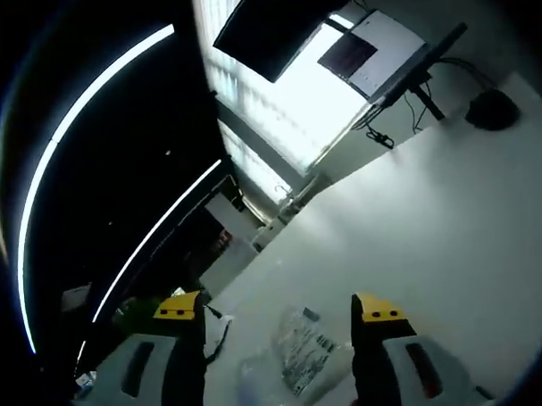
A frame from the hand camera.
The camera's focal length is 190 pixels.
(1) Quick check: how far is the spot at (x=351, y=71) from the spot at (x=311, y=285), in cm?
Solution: 64.8 cm.
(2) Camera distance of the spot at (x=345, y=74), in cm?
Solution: 49.9 cm.
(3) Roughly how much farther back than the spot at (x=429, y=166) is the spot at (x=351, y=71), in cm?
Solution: 27.2 cm.
